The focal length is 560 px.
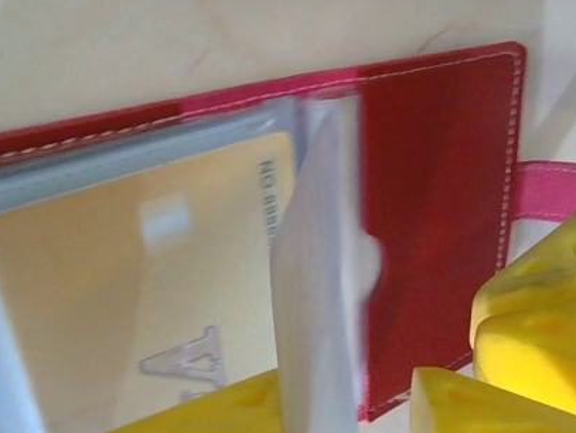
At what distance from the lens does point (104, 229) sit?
9.2 cm

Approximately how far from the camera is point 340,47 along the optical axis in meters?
0.12

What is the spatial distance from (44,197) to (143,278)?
0.02 metres

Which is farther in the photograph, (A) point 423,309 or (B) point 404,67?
(A) point 423,309

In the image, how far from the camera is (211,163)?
99 millimetres

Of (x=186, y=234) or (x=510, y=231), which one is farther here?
(x=510, y=231)

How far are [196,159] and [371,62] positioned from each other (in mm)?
53

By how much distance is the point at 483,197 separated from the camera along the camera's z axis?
158mm

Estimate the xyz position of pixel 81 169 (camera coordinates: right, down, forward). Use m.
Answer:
(-0.031, -0.007, 0.088)

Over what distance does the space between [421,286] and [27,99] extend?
108mm

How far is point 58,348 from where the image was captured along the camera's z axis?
9.5 cm

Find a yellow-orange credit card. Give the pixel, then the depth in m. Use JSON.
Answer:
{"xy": [121, 304], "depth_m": 0.098}

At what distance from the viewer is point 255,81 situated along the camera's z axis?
0.366ft

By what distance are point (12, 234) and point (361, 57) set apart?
7.9 centimetres

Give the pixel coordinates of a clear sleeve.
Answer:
(319, 275)

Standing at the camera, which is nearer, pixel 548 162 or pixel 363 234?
pixel 363 234

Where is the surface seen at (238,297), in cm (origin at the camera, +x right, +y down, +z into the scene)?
(-1.0, 1.6, 11.3)

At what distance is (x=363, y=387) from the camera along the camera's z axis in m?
0.16

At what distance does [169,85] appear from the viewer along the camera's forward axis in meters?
0.10
